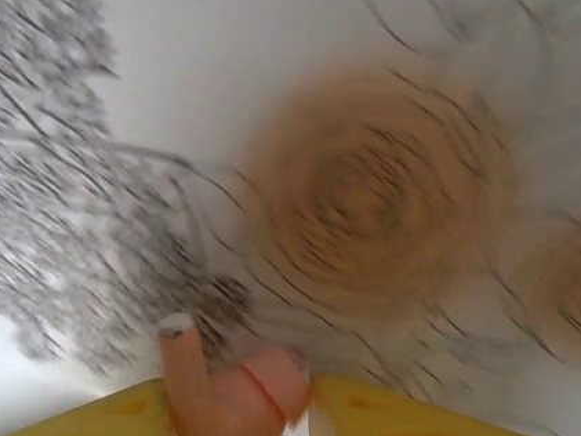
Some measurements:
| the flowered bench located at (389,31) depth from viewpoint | 8 cm |
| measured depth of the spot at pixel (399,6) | 8 cm |
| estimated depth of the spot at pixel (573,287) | 9 cm |
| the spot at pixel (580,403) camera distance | 10 cm |
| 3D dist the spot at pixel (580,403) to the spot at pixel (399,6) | 7 cm |
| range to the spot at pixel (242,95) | 8 cm |
